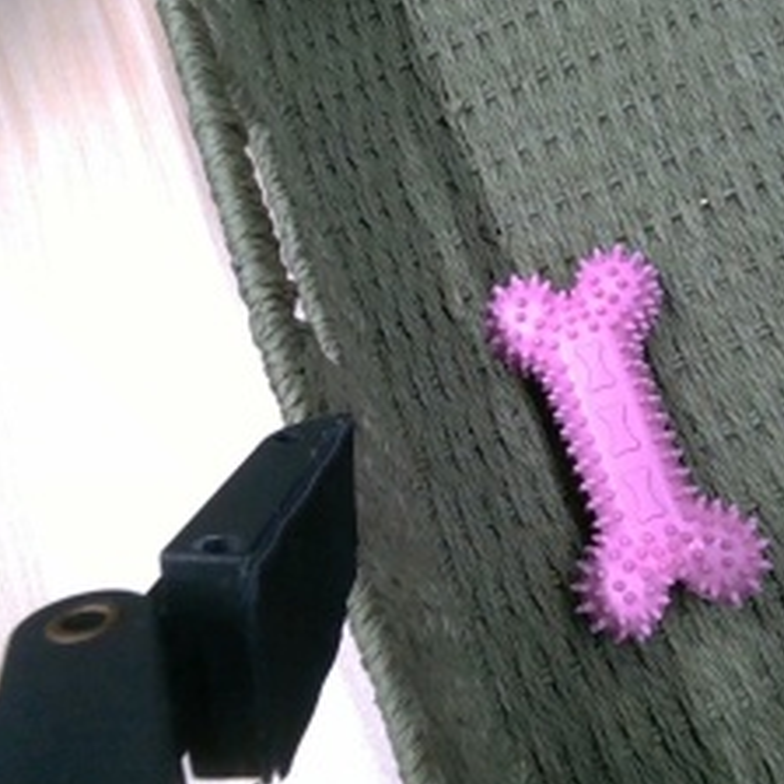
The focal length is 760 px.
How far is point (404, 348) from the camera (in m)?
0.269
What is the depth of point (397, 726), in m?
0.130
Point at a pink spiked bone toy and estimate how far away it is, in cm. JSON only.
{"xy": [673, 537], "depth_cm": 21.7}
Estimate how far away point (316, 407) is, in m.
0.151
